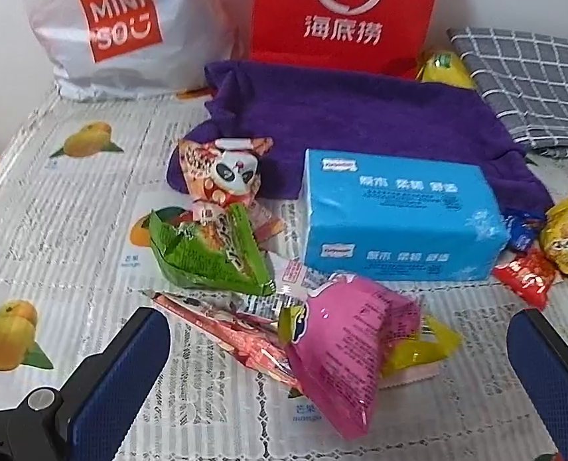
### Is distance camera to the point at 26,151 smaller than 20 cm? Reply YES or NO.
NO

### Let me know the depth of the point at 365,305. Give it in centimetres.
About 21.0 cm.

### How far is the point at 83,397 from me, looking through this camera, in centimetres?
7.3 cm from the camera.

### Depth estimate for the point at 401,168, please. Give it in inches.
About 12.3 in.

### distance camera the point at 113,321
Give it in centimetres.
26.7 cm, roughly.

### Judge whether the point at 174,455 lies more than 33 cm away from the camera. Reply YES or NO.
NO

